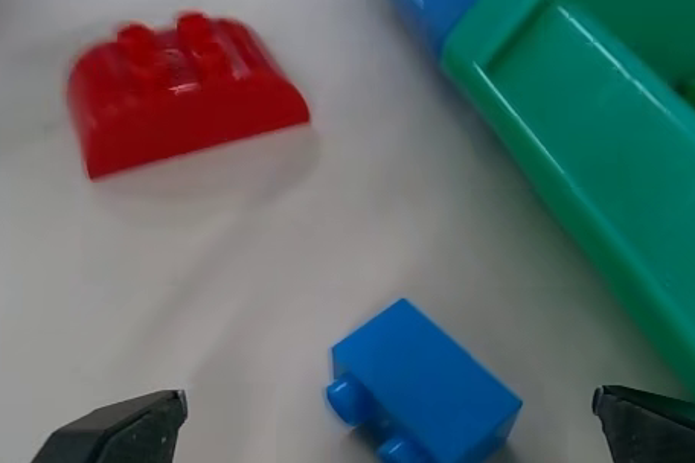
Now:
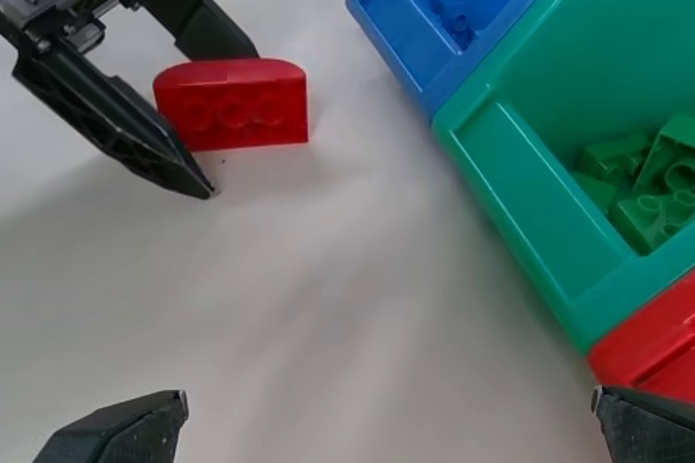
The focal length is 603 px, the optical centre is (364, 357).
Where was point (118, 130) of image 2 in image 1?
moved
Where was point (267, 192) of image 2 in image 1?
[183, 186]
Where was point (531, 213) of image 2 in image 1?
[644, 215]
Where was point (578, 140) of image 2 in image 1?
[677, 71]
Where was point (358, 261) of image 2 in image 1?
[331, 299]
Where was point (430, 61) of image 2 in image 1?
out of view
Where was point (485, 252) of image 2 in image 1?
[541, 270]
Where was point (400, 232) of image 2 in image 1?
[397, 242]
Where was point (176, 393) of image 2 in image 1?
on the gripper
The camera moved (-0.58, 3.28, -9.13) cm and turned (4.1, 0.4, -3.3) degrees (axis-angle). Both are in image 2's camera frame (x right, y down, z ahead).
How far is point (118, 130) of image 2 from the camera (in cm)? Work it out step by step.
In image 1: it moved, so can't triangulate
Depth by eye ≈ 21.5 cm
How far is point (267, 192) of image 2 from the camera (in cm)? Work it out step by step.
In image 1: (183, 186)
Lens distortion: small
Without the rotation = (183, 186) rotated by (-4.1, -0.4, 3.3) degrees = (190, 221)
Disparity in x = 190 - 267 = -77 px
Pixels from centre = 190 - 364 = -174 px
Depth = (focal length * move right - pixels from centre * move ahead) / disparity = (603 * (-0.58) - (-174) * (-9.13)) / (-77) = (-349.74 - 1588.62) / (-77) = -1938.36 / (-77) = 25.2 cm
